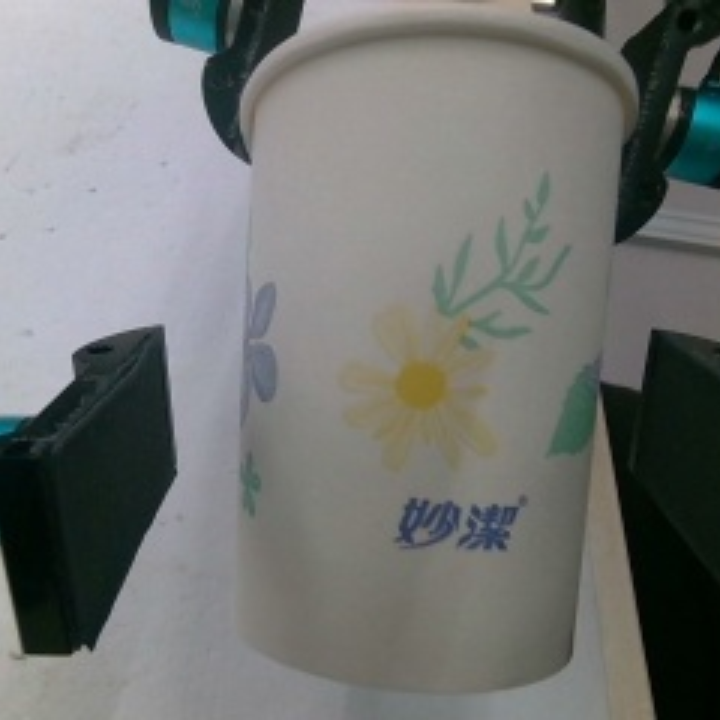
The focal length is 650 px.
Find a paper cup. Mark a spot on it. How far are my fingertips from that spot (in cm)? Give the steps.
Where the fingertips would meet: pixel (400, 402), depth ~ 11.4 cm
Paper cup: pixel (439, 112), depth ~ 7.0 cm
Forward = object depth - fingertip depth = 7.0 - 11.4 = -4.4 cm
Right of the fingertips ~ 0.1 cm
Down from the fingertips ~ -3.4 cm
Total distance = sqrt(forward**2 + right**2 + down**2) = sqrt((-4.4)**2 + 0.1**2 + (-3.4)**2) = 5.6 cm
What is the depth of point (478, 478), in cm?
7.2
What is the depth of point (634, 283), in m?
1.05
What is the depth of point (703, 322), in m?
1.00
